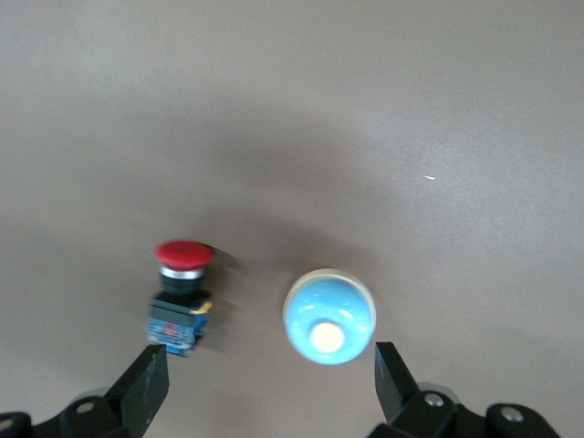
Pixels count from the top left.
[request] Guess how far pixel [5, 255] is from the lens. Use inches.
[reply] approx. 11.8 in
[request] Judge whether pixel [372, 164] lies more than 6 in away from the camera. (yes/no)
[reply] yes
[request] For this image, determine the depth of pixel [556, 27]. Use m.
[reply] approx. 0.210 m
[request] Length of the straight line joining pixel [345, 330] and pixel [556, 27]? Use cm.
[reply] approx. 22.3 cm
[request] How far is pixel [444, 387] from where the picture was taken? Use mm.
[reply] approx. 253 mm
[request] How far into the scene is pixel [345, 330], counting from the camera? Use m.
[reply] approx. 0.221 m
